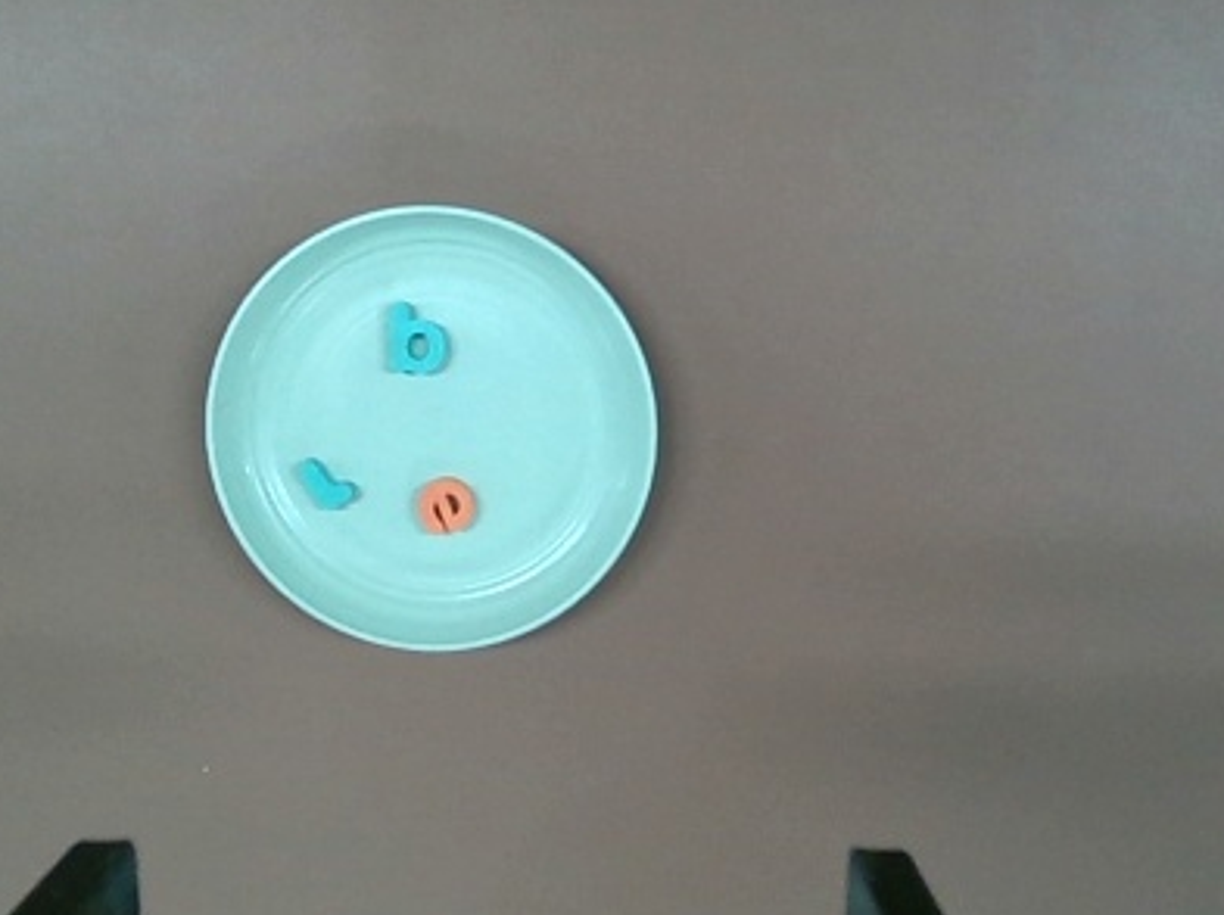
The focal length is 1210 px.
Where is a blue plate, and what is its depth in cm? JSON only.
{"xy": [422, 347], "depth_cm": 54.2}
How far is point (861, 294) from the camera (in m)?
0.541
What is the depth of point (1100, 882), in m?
0.576
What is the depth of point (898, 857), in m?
0.142
